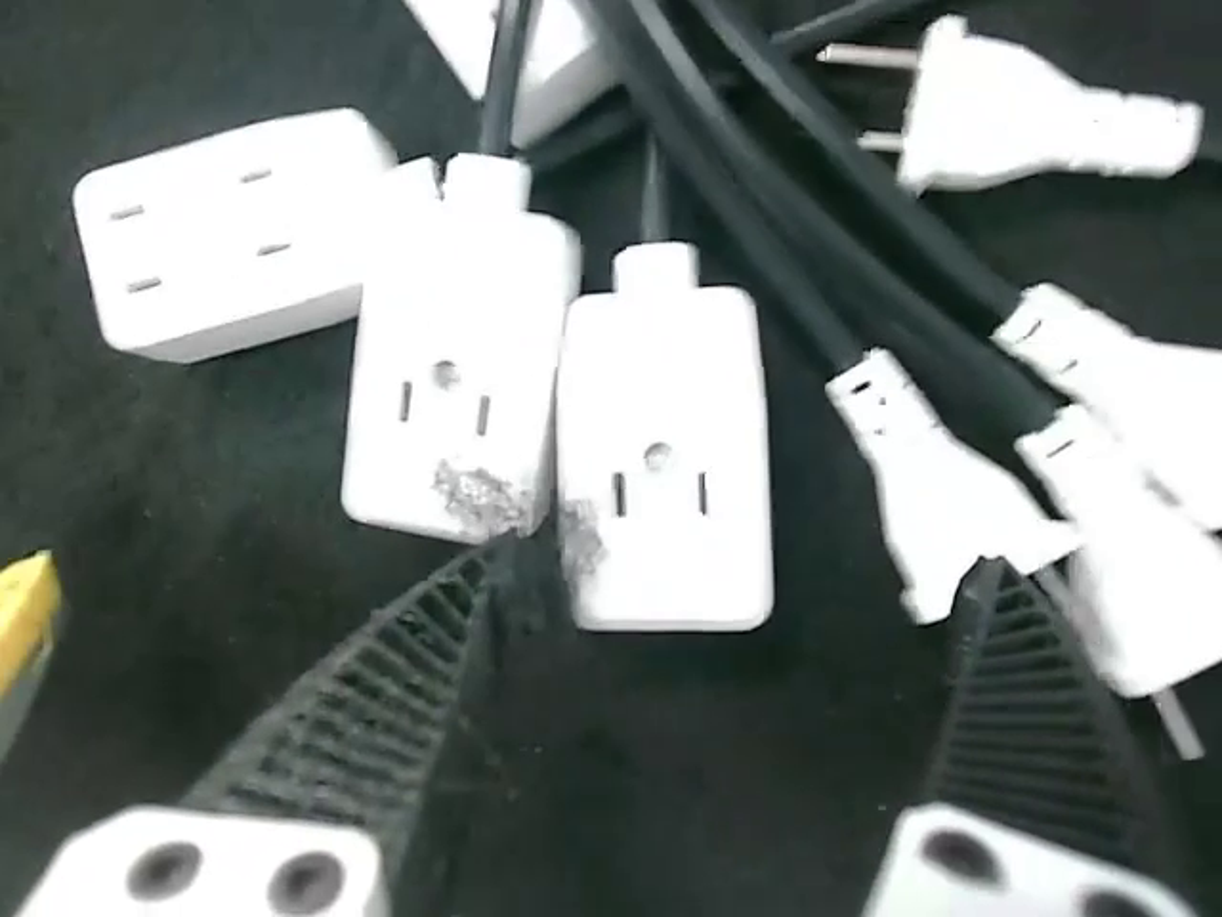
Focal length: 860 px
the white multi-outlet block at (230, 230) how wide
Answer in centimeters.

The white multi-outlet block at (230, 230): about 3.2 cm.

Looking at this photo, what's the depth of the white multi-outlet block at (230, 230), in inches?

Roughly 5.2 in.

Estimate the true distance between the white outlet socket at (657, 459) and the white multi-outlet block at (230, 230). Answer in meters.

I'd say 0.074 m.

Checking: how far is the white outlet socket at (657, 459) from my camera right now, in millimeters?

It's about 123 mm away.

